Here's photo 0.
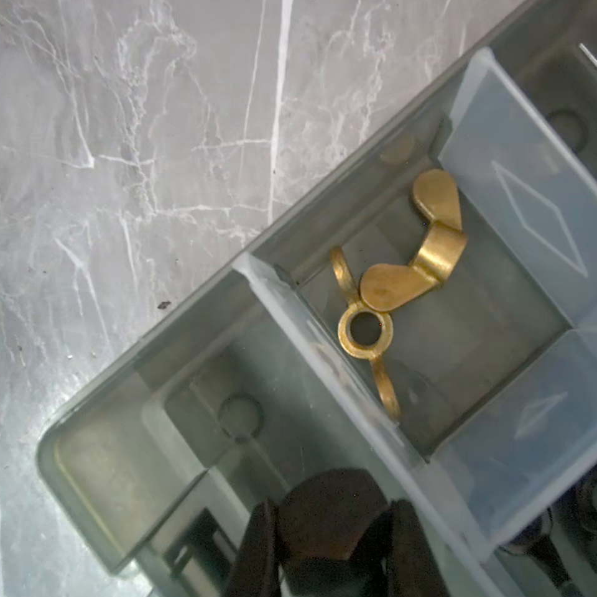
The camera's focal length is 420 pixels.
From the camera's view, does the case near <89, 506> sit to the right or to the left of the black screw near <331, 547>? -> Left
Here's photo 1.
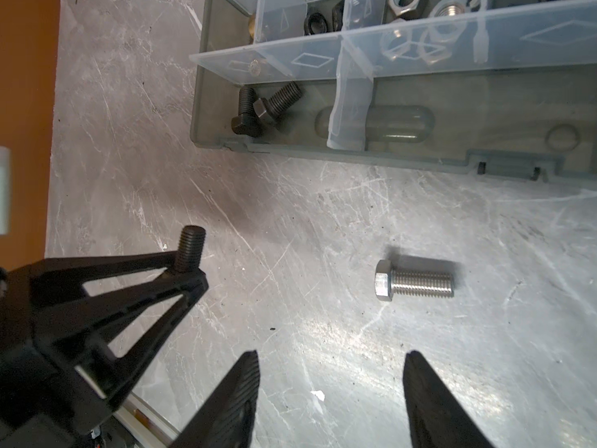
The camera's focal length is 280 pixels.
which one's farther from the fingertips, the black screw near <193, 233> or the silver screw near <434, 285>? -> The black screw
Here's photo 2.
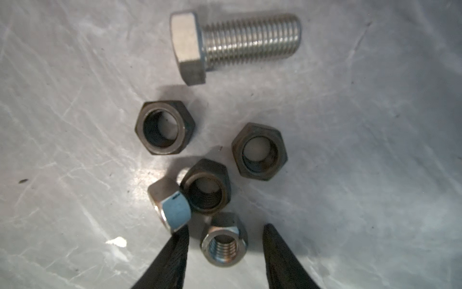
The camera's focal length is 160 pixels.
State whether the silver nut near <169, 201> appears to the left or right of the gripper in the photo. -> Left
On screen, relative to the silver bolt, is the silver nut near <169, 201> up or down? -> Down
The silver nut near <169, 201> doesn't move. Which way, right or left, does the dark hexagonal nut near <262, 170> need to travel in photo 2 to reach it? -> Left
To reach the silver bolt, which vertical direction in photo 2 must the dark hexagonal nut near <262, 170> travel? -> Up
